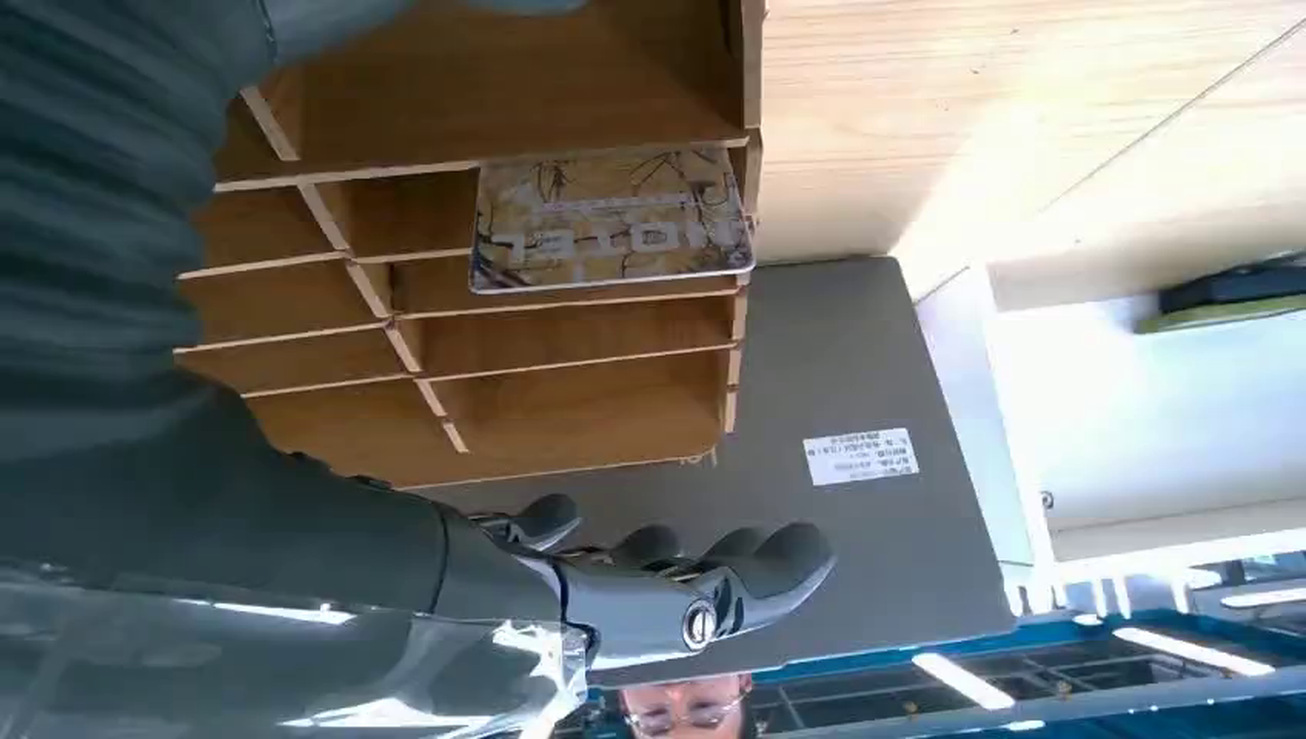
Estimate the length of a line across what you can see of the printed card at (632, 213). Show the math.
Physical size ≈ 5.2 cm
Endpoints: (474, 227), (740, 205)
Apparent size = √((740 − 474)² + (227 − 205)²) = 267 px
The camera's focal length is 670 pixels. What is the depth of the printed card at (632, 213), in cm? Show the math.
Depth = focal length × physical size / apparent size = 670 × 5.2 / 267 = 13.0 cm
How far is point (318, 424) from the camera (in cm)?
24.5
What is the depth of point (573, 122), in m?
0.140
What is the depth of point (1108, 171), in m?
0.372
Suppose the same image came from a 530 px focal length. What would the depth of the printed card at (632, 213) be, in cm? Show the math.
Depth = focal length × physical size / apparent size = 530 × 5.2 / 267 = 10.3 cm
